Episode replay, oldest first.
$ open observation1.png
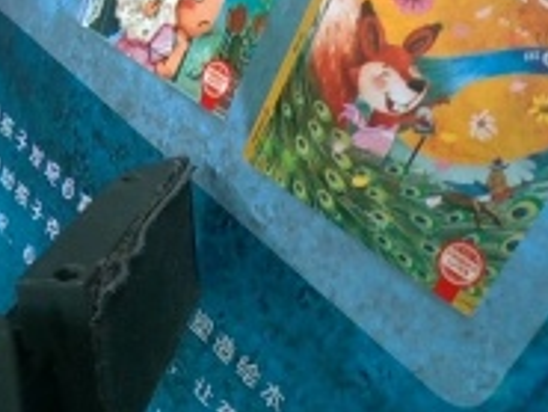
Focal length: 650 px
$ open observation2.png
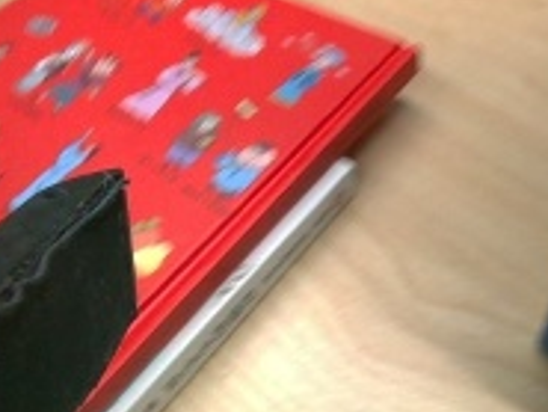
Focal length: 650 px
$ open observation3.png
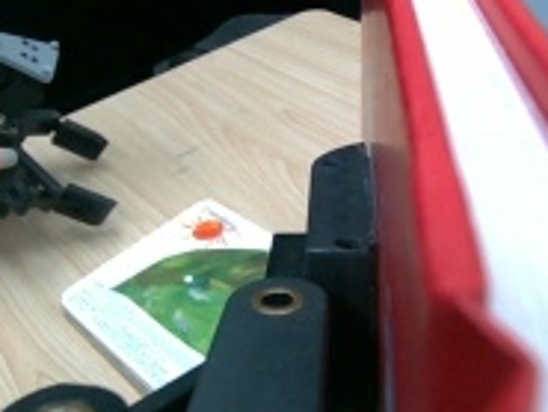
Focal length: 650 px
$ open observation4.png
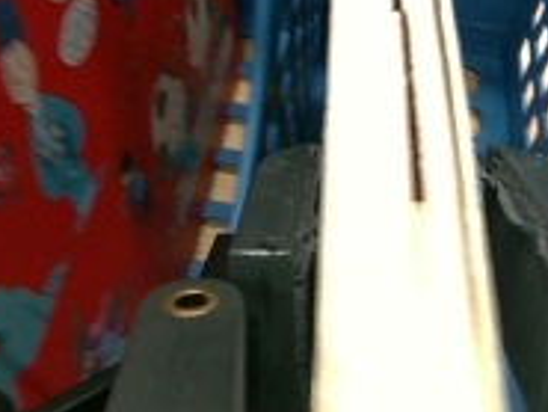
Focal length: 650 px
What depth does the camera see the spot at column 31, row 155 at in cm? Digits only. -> 11.5
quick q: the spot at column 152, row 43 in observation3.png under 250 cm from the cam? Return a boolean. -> True
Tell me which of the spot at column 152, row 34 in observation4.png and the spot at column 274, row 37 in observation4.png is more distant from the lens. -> spot at column 152, row 34 in observation4.png
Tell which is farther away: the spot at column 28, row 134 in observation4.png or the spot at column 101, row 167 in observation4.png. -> spot at column 101, row 167 in observation4.png
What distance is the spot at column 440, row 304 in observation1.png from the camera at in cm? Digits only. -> 7.9
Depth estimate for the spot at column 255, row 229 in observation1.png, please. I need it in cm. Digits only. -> 9.5
